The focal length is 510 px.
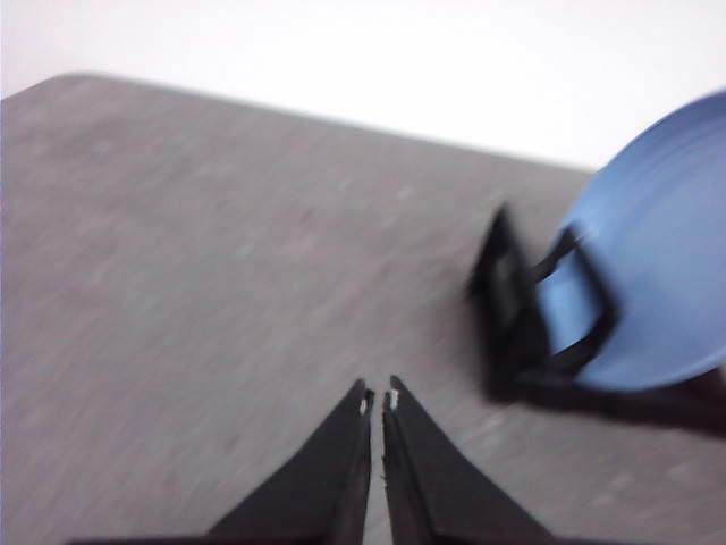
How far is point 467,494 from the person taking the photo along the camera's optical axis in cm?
7.6

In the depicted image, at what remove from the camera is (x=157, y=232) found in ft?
1.350

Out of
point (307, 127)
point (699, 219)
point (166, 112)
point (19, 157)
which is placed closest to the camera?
point (699, 219)

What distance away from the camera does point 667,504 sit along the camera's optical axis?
0.928 feet

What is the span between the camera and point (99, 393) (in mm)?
275

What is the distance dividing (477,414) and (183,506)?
0.557 ft

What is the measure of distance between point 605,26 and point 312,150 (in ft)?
1.278

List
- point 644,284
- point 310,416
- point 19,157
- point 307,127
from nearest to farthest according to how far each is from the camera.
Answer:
1. point 310,416
2. point 644,284
3. point 19,157
4. point 307,127

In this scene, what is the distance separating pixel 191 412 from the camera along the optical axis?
0.906ft

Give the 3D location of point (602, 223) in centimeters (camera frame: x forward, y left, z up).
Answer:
(40.0, -17.4, 3.8)

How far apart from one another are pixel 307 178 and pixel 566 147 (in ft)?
1.257

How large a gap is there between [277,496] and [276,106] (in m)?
0.681

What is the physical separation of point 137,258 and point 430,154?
1.369 ft

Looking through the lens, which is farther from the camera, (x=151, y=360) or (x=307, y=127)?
(x=307, y=127)

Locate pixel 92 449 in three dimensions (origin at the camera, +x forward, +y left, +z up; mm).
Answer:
(248, 137, -85)

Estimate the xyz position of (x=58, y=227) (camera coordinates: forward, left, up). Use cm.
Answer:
(39.1, 24.1, 3.3)

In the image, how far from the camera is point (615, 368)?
1.035 ft

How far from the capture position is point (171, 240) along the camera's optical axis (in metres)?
0.406

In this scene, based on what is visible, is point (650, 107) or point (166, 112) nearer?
point (166, 112)

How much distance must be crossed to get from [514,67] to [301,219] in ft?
1.238

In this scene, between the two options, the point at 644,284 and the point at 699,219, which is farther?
the point at 644,284

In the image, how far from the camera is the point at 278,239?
438mm

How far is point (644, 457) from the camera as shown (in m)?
0.311
